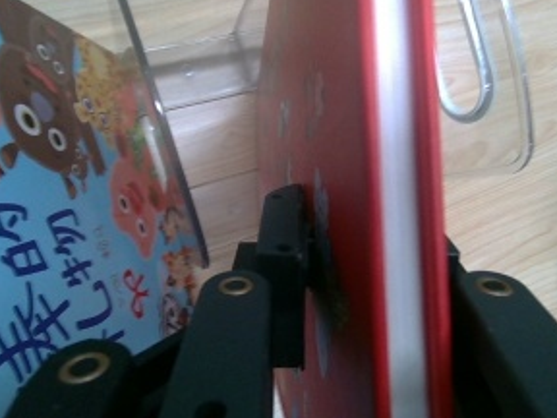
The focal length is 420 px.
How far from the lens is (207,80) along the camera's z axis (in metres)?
0.299

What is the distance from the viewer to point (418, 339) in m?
0.063

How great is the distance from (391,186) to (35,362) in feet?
0.395

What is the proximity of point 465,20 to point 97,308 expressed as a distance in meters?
0.215

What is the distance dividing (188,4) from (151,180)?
13.2cm

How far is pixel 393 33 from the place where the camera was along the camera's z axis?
2.48 inches

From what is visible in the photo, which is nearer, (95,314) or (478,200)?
(95,314)

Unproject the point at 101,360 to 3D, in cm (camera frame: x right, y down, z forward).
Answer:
(-2.5, 2.2, 6.1)

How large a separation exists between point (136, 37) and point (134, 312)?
11.6 cm

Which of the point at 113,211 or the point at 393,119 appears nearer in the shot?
the point at 393,119

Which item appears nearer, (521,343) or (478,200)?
(521,343)

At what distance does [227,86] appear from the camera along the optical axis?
302mm

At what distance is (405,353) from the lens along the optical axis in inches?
2.48

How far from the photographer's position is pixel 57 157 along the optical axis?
170 millimetres

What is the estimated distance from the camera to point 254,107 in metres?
0.306

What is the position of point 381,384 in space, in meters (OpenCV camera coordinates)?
(0.016, 0.027, 0.063)

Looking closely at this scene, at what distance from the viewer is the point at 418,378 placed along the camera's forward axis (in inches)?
2.48

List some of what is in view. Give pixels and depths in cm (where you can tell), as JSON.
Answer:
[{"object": "blue book", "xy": [12, 177], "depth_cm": 14.1}, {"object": "red book", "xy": [341, 128]}]
